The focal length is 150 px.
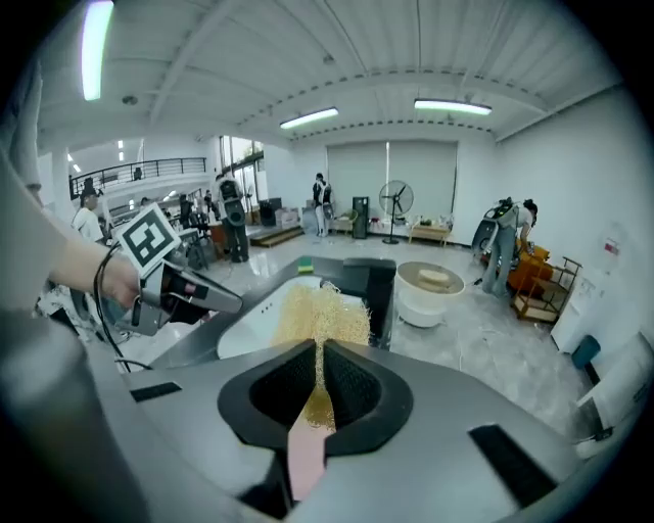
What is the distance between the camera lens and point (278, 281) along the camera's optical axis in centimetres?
57.1

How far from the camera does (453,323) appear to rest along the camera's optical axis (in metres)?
1.201

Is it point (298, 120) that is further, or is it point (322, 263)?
point (298, 120)

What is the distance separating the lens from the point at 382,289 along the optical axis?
26.5 cm

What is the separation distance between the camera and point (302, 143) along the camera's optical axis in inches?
145.25

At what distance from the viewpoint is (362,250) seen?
118.57 inches

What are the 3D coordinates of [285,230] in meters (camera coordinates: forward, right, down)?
(3.995, -1.099, -0.865)

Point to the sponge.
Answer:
[319,313]

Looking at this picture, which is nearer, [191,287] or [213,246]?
[191,287]

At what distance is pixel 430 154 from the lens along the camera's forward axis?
2814 millimetres

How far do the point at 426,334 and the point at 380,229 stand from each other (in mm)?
3150

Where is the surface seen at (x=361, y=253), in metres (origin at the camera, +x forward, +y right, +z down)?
(2.867, 0.644, -0.169)

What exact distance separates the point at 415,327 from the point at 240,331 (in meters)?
1.356

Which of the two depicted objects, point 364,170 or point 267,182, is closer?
point 364,170

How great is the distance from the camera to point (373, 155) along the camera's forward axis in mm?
3326

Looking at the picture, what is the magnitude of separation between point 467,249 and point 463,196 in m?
1.249

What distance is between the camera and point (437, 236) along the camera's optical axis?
3.126 meters

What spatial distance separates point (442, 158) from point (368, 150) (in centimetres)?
182.5
